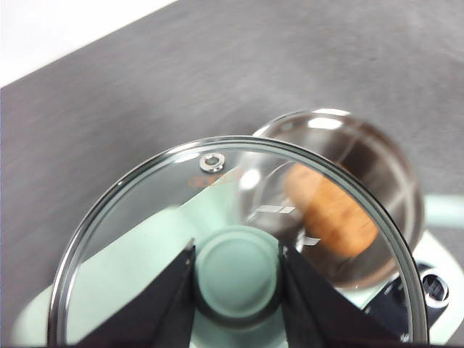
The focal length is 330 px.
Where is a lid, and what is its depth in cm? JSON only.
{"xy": [185, 197], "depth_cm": 18.9}
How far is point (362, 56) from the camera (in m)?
0.52
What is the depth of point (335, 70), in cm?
50.3
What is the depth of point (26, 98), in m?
0.46
